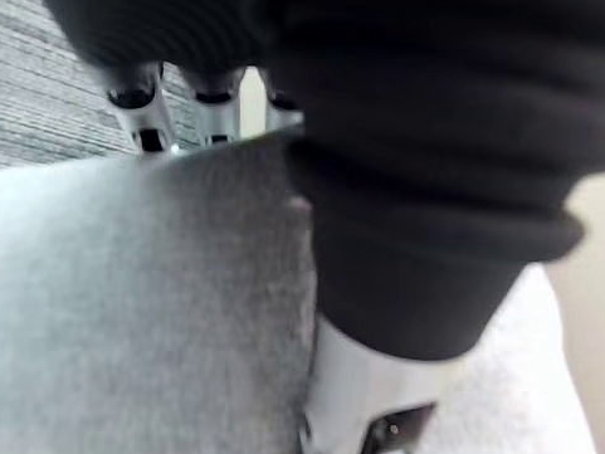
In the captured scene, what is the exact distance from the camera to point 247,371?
9.4cm

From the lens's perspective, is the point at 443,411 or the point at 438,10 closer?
the point at 438,10

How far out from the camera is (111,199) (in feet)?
0.397

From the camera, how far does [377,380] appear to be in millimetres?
64

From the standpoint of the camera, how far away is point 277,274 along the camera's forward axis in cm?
10.8

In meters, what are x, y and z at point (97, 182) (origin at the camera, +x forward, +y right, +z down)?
(0.124, -0.069, -0.015)

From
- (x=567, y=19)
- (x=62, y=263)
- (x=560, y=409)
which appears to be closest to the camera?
(x=567, y=19)

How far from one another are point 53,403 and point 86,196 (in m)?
0.064

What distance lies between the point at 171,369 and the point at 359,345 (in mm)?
62

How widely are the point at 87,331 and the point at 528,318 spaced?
0.425 feet

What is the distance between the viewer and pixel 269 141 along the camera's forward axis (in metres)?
0.133

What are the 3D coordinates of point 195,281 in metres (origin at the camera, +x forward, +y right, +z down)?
(0.110, -0.032, 0.016)

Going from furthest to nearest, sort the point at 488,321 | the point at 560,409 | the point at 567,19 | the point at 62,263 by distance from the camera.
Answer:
the point at 62,263 > the point at 560,409 > the point at 488,321 > the point at 567,19

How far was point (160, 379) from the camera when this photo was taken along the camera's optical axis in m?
0.098

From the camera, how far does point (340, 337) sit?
0.209ft

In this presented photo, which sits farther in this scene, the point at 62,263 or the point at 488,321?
the point at 62,263

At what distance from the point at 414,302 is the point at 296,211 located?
0.067 meters

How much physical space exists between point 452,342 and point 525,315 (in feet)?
0.205

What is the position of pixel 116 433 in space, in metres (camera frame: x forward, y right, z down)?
(0.090, -0.048, 0.054)

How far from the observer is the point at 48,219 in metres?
0.118

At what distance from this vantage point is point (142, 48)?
8.2cm

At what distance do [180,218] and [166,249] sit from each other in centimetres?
1.1

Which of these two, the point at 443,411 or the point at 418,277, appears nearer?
the point at 418,277
